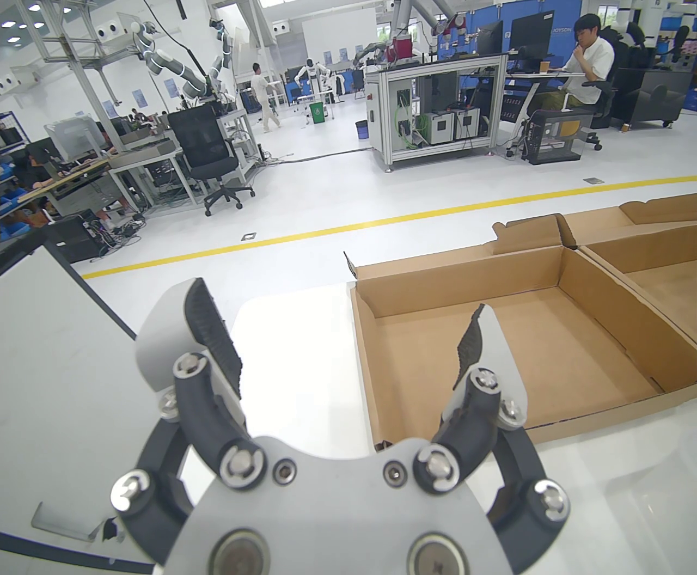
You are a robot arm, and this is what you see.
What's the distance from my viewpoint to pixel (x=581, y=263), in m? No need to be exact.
approx. 0.34 metres
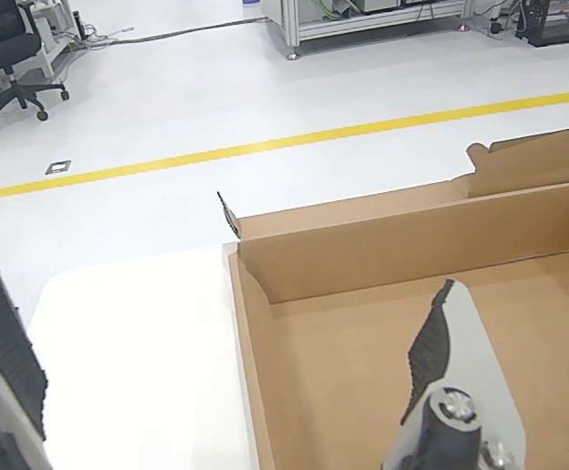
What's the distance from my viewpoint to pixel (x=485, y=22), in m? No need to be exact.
approx. 3.19 metres
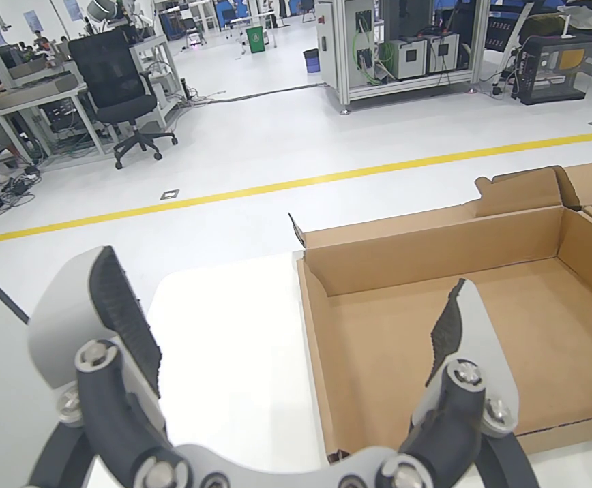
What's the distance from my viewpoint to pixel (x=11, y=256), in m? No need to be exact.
approx. 2.00 metres
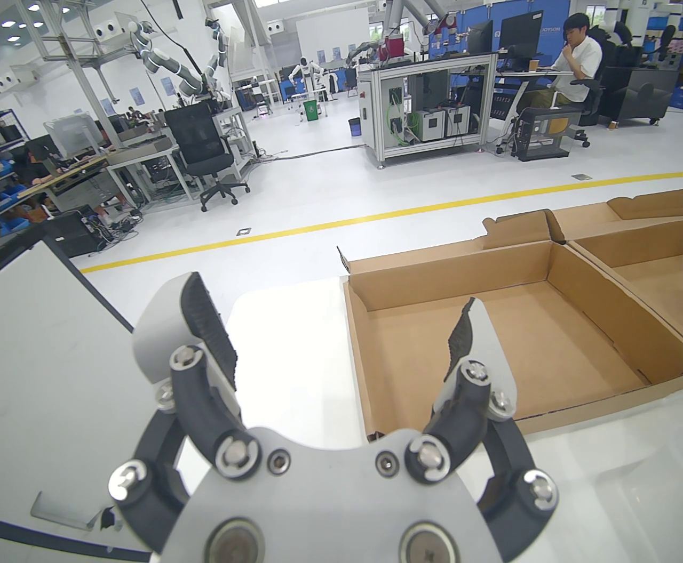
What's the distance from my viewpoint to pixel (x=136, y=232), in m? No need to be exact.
approx. 2.83 metres
